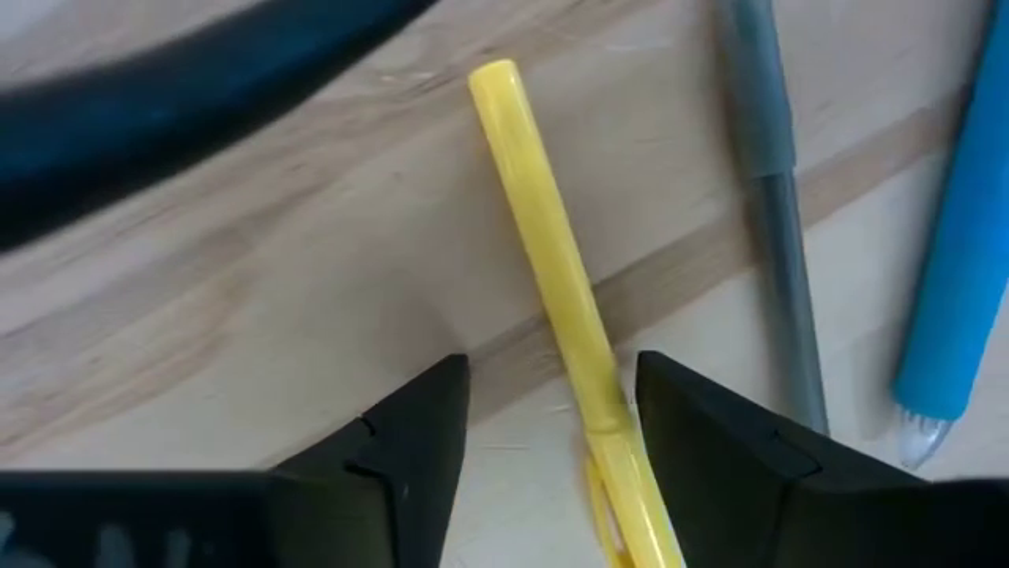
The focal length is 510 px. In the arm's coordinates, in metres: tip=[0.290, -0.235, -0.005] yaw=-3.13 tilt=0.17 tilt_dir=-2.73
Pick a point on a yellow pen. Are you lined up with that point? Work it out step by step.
Yellow pen: pixel (544, 253)
Where the gripper would land: (551, 372)
Offset right in the picture ≈ -0.004 m
Offset up in the picture ≈ 0.028 m
Picture right, in the arm's axes = (cos(yaw), sin(yaw)) = (cos(-3.13), sin(-3.13)) = (-1.000, -0.012)
Picture up, in the arm's axes = (-sin(yaw), cos(yaw)) = (0.012, -1.000)
Move = offset right × picture right + offset up × picture up = -0.004 × (-1.000, -0.012) + 0.028 × (0.012, -1.000) = (0.004, -0.028) m
Goal = tip + move = (0.290, -0.235) + (0.004, -0.028) = (0.294, -0.263) m
Distance to move = √(0.004² + (-0.028)²) = 0.028 m
Lined up (within 0.02 m)? 0.028 ≥ 0.02, so no
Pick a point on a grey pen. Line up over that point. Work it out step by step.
Grey pen: pixel (773, 190)
Where the gripper would land: (551, 372)
Offset right in the picture ≈ 0.045 m
Offset up in the picture ≈ 0.039 m
Picture right, in the arm's axes = (cos(yaw), sin(yaw)) = (cos(-3.13), sin(-3.13)) = (-1.000, -0.012)
Picture up, in the arm's axes = (-sin(yaw), cos(yaw)) = (0.012, -1.000)
Move = offset right × picture right + offset up × picture up = 0.045 × (-1.000, -0.012) + 0.039 × (0.012, -1.000) = (-0.045, -0.040) m
Goal = tip + move = (0.290, -0.235) + (-0.045, -0.040) = (0.245, -0.275) m
Distance to move = √((-0.045)² + (-0.040)²) = 0.060 m
Lined up before the move (within 0.02 m)? 0.060 ≥ 0.02, so no
